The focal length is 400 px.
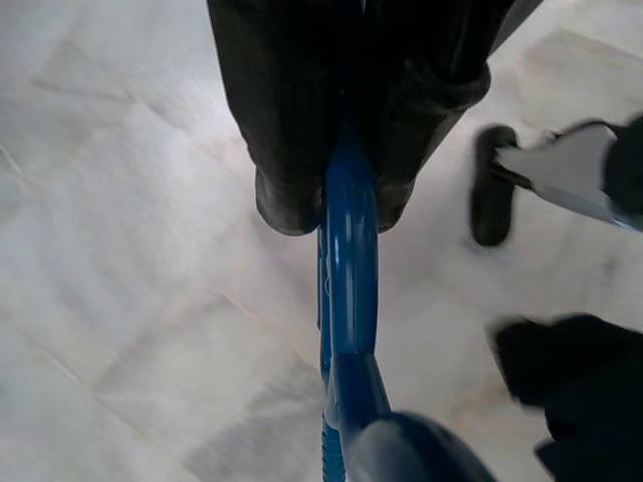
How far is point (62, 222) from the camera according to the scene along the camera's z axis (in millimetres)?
632

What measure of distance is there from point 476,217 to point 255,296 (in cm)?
36.4

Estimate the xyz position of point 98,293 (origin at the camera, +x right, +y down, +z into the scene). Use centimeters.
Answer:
(-35.2, 7.7, 63.5)

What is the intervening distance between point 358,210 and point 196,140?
2.031ft

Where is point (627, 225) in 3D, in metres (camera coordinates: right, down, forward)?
(0.242, -0.016, 0.311)

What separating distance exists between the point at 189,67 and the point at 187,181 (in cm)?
18.0

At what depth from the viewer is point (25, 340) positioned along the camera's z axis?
63.6 centimetres

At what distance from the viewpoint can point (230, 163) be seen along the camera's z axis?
632mm

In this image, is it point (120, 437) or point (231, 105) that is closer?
point (231, 105)

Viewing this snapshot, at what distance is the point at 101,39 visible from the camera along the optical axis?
0.629m

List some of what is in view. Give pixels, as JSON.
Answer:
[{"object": "blue hanger", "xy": [348, 330]}]

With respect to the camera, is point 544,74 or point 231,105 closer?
point 231,105

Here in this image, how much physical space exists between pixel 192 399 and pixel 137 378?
9.5cm

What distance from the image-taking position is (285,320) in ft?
2.092

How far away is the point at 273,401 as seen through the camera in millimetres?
639

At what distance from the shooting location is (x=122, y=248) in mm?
633

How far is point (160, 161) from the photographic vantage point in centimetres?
63.0
